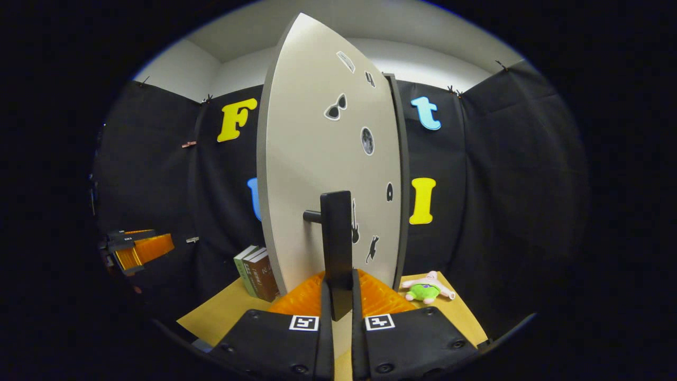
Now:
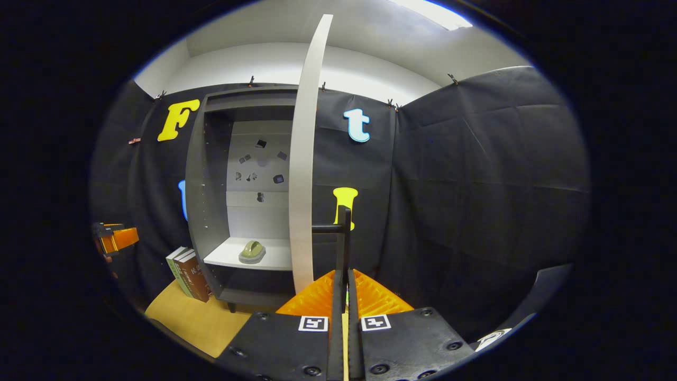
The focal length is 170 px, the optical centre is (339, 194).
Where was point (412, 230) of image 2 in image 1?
[488, 222]
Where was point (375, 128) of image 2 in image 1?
[443, 116]
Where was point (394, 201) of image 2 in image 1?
[471, 192]
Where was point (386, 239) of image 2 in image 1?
[462, 232]
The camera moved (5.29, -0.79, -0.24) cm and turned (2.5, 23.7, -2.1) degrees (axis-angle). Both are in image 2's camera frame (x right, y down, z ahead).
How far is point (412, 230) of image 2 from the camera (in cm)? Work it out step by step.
Match in image 1: (488, 222)
Lens distortion: too large to triangulate
Depth by eye ≈ 95.9 cm
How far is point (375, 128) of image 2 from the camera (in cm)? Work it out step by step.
Match in image 1: (443, 116)
Lens distortion: too large to triangulate
Depth by eye ≈ 110.0 cm
